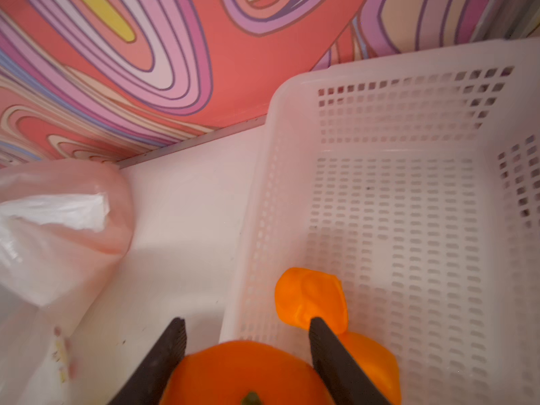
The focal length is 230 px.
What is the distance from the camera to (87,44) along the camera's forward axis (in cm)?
29.5

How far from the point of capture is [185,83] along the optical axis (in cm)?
36.5

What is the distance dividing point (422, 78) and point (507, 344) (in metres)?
0.244

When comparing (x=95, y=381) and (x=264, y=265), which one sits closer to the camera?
(x=264, y=265)

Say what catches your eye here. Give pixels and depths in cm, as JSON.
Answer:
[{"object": "orange", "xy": [241, 372], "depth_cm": 7.5}]

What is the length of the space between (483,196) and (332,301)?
0.670 ft

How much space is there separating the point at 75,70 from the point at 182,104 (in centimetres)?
16.6

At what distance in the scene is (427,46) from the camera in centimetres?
35.3

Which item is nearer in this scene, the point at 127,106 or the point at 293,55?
the point at 293,55

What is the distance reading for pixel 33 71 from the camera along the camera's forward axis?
0.318 metres

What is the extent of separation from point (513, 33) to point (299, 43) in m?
0.260

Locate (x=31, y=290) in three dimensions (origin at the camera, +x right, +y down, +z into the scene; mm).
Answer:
(-323, 112, 271)

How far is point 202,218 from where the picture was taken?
1.235 ft

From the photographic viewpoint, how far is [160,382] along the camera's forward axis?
0.062 meters

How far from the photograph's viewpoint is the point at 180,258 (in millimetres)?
363

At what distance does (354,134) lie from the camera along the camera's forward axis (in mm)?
314

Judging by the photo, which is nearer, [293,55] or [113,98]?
[293,55]

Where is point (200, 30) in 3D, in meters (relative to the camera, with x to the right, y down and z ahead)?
(-0.097, -0.219, 0.300)
